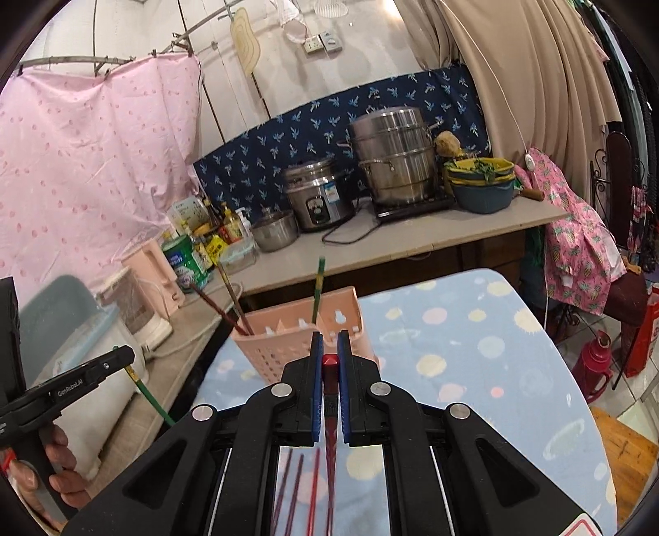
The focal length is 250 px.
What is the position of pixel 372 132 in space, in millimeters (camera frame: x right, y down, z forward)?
(130, -450, 702)

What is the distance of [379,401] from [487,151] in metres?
1.170

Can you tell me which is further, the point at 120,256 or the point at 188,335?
the point at 120,256

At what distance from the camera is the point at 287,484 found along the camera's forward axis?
0.257 metres

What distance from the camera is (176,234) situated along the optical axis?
103.4cm

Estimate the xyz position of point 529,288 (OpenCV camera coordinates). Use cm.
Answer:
(80.0, 4.5, 80.2)

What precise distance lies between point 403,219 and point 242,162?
832 mm

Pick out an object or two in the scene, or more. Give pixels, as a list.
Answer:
- red chopstick (330, 396)

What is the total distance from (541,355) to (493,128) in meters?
0.976

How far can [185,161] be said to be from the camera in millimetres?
1041

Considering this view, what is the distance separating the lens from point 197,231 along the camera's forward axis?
107.9cm

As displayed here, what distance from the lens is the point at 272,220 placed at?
3.018ft

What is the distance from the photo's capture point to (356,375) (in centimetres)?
8.6

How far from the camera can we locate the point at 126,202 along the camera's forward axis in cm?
70.6

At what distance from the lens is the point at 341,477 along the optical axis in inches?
9.85

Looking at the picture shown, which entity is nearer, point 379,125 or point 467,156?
point 379,125

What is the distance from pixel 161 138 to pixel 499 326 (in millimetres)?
1362

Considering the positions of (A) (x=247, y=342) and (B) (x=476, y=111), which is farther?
(B) (x=476, y=111)
